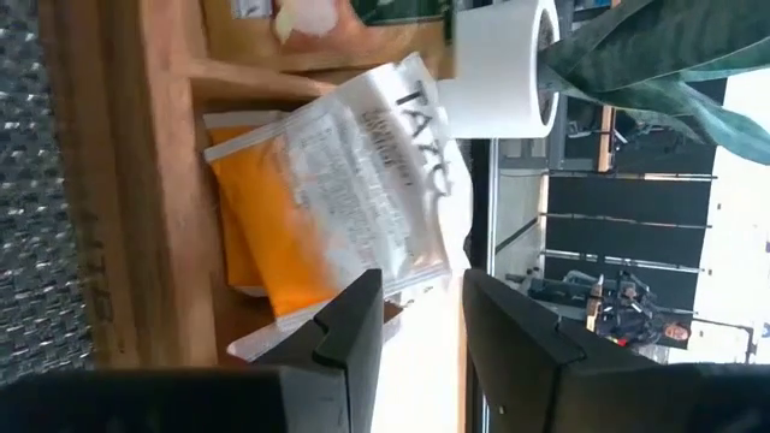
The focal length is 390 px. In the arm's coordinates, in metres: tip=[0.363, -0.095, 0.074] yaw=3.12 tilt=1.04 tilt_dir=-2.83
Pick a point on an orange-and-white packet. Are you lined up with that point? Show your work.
Orange-and-white packet: pixel (325, 191)
Spot straight below the gripper: (342, 271)
Offset right in the picture ≈ -0.007 m
Offset up in the picture ≈ 0.025 m
Picture right, in the arm's axes = (cos(yaw), sin(yaw)) = (cos(3.12), sin(3.12)) = (-1.000, 0.022)
Picture up, in the arm's axes = (-sin(yaw), cos(yaw)) = (-0.022, -1.000)
Move = offset right · picture right + offset up · picture up = -0.007 · (-1.000, 0.022) + 0.025 · (-0.022, -1.000) = (0.006, -0.025) m
New position = tip + move = (0.363, -0.095) + (0.006, -0.025) = (0.369, -0.120) m
Distance to move = √(0.006² + (-0.025)²) = 0.026 m
Lined up (within 0.02 m)? 0.026 ≥ 0.02, so no
